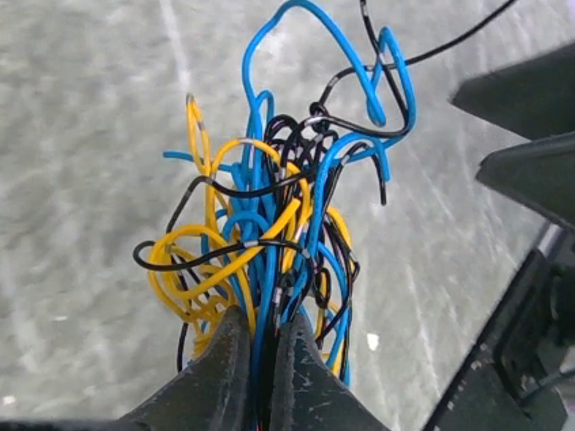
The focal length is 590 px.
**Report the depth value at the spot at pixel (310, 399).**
0.087 m

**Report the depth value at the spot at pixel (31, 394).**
0.227 m

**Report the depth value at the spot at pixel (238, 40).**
0.317 m

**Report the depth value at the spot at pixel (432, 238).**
0.399 m

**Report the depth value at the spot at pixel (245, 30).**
0.320 m

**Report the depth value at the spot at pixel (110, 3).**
0.273 m

